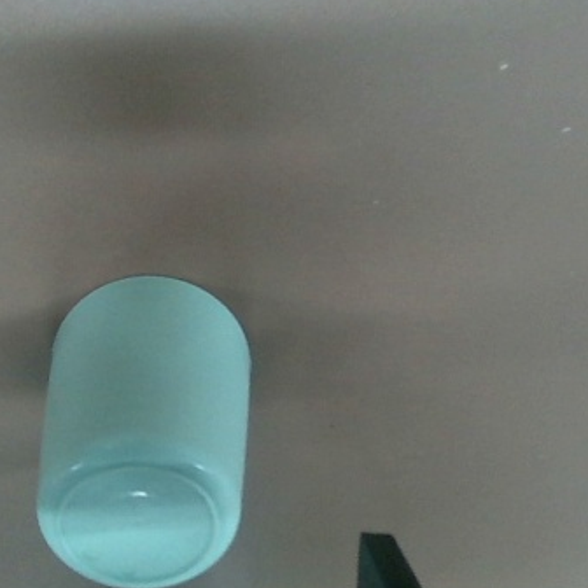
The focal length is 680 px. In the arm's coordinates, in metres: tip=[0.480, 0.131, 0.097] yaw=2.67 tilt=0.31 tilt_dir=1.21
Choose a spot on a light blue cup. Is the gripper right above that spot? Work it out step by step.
Light blue cup: pixel (142, 461)
Spot straight below the gripper: (167, 492)
Offset right in the image ≈ -0.006 m
Offset up in the image ≈ 0.010 m
Image right, in the arm's axes = (cos(yaw), sin(yaw)) = (cos(2.67), sin(2.67)) = (-0.891, 0.454)
Image up, in the arm's axes = (-sin(yaw), cos(yaw)) = (-0.454, -0.891)
Move = offset right · image right + offset up · image up = -0.006 · (-0.891, 0.454) + 0.010 · (-0.454, -0.891) = (0.001, -0.012) m
Target = tip + move = (0.480, 0.131) + (0.001, -0.012) = (0.481, 0.119) m
Distance to move = √(0.001² + (-0.012)²) = 0.012 m
Lined up (within 0.02 m)? 0.012 < 0.02, so yes
